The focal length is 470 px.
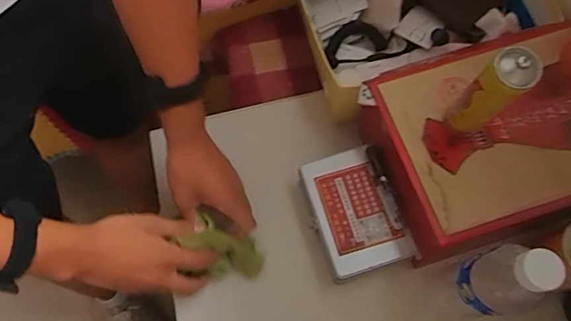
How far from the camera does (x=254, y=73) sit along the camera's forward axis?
70.6 centimetres

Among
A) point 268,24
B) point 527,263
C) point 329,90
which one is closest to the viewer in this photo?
point 527,263

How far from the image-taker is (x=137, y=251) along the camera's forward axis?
48.3cm

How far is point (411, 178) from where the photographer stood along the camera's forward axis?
19.58 inches

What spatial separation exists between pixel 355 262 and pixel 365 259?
1.2 centimetres

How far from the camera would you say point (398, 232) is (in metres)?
0.548

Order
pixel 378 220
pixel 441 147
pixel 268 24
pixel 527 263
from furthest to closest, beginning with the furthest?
pixel 268 24 → pixel 378 220 → pixel 441 147 → pixel 527 263

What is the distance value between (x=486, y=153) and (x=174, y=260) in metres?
0.350

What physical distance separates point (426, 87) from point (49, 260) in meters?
0.425

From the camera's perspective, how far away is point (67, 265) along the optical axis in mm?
439

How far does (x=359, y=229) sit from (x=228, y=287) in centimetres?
18.0

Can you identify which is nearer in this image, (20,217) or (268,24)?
(20,217)

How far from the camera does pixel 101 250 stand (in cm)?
45.9

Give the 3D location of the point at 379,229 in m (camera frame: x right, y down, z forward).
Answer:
(0.110, 0.080, 0.552)

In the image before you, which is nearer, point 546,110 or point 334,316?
point 546,110

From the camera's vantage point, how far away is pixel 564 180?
48.8 centimetres

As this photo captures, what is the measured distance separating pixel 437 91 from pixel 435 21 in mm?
177

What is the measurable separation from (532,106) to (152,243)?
43.6cm

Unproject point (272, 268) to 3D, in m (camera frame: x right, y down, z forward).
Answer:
(-0.016, 0.137, 0.601)

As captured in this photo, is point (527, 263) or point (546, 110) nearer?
point (527, 263)

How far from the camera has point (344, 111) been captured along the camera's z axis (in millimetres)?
663

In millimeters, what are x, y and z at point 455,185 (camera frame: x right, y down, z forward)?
(175, 26, 486)

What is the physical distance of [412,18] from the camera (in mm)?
666
